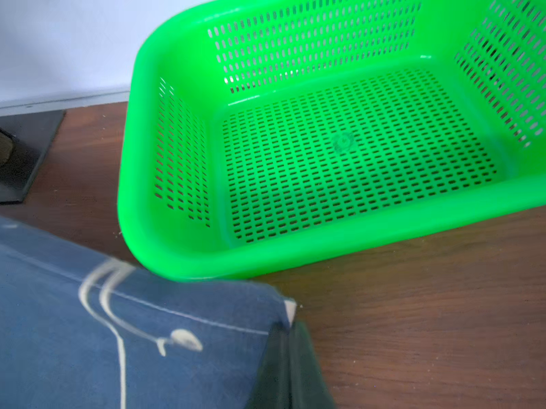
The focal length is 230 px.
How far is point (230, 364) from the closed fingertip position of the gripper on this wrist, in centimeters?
11.2

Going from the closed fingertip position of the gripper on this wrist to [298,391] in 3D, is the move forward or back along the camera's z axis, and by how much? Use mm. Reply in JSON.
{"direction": "back", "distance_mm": 40}

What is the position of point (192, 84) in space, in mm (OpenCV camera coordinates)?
(-89, -125, 254)

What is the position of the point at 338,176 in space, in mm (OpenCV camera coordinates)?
(71, -29, 248)

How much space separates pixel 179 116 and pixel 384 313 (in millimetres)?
253

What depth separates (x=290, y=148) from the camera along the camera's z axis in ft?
0.881

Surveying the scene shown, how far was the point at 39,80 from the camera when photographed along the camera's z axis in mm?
347

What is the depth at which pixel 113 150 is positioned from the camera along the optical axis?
1.009 feet

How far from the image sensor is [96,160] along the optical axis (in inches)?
12.00

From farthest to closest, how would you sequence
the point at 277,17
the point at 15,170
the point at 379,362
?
the point at 15,170
the point at 277,17
the point at 379,362

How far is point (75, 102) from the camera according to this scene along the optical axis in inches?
14.29

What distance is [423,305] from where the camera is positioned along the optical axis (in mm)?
199

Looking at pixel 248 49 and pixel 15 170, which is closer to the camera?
pixel 248 49

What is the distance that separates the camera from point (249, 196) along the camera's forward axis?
0.248m

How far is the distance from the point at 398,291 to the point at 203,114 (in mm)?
269

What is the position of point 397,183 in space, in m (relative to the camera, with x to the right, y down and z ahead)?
(0.129, -0.021, 0.239)

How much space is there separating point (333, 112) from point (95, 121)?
34.0 centimetres

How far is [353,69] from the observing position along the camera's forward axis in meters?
0.302

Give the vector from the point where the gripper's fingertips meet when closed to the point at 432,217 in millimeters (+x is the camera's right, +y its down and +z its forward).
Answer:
(90, -44, 34)

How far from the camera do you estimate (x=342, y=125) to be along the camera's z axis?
274mm

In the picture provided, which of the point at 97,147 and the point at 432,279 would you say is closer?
the point at 432,279

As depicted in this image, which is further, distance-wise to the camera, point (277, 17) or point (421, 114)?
point (421, 114)

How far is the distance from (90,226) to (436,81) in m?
0.452

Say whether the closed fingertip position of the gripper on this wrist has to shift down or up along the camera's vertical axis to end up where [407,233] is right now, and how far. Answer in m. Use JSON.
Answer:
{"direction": "up", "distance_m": 0.035}

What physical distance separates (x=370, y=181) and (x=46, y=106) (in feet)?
1.652

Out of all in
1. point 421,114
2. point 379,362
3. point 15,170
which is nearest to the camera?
point 379,362

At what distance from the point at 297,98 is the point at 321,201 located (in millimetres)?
139
